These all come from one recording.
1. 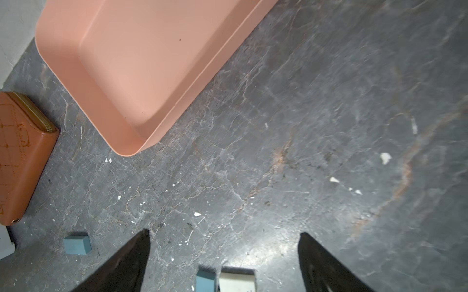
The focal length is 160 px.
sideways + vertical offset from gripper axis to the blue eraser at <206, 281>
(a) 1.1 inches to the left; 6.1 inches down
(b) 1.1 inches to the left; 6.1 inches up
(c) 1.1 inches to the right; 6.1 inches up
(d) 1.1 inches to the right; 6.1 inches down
(a) 1.1 inches to the left; 6.1 inches down
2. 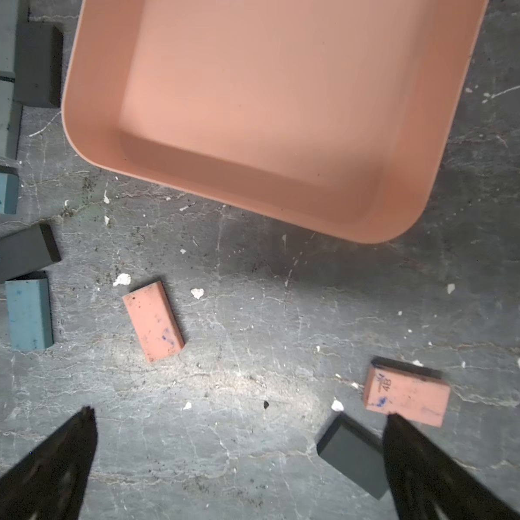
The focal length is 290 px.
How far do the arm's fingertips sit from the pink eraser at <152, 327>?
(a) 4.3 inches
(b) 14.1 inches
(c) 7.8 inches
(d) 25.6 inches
(a) 4.3 inches
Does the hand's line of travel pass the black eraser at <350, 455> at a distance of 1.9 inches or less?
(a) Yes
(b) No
(b) No
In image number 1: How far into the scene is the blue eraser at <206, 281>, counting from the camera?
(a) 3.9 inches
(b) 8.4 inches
(b) 8.4 inches
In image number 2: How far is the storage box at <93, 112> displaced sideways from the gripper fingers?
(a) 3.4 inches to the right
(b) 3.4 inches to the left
(b) 3.4 inches to the left
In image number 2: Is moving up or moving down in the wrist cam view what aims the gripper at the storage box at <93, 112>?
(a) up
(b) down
(a) up
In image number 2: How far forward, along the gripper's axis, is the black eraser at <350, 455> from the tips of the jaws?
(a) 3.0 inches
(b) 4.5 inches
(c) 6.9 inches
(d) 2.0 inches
(d) 2.0 inches
